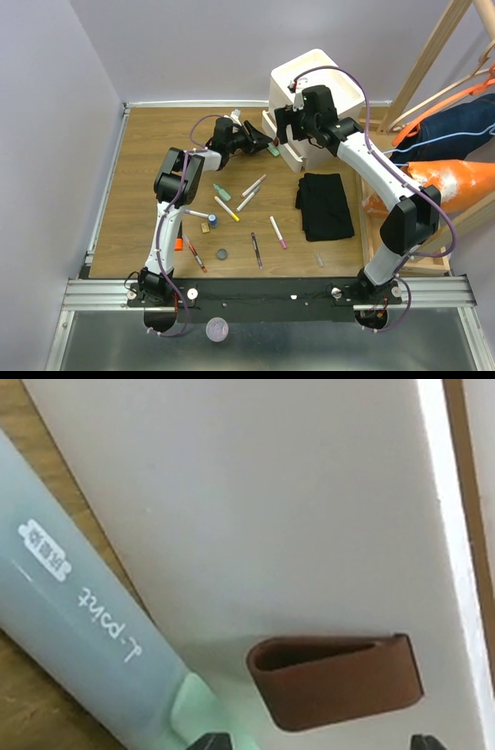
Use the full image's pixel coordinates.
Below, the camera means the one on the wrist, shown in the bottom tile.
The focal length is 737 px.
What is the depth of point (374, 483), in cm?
13.1
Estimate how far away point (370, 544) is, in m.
0.14
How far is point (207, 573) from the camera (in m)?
0.16
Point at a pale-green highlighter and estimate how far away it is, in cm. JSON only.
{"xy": [27, 574], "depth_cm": 12.3}
